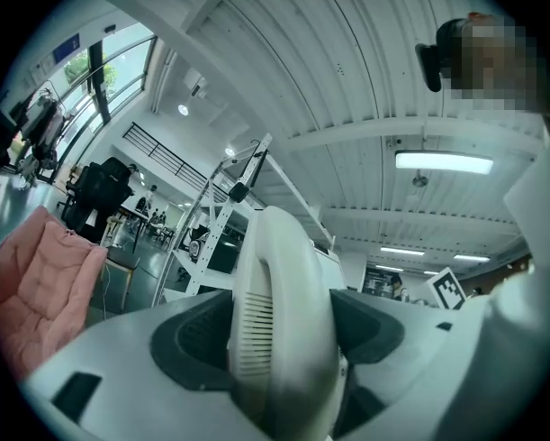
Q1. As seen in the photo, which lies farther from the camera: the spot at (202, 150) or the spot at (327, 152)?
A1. the spot at (202, 150)

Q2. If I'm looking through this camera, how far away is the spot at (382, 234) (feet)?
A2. 10.2 feet

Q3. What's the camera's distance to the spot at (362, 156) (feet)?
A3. 5.2 feet

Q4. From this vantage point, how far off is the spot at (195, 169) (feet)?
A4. 19.3 feet

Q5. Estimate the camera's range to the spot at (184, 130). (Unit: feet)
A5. 16.3 feet

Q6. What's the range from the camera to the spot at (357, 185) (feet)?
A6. 7.0 feet

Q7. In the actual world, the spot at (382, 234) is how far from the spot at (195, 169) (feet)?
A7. 25.8 feet

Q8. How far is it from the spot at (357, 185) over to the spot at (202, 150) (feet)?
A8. 22.4 feet

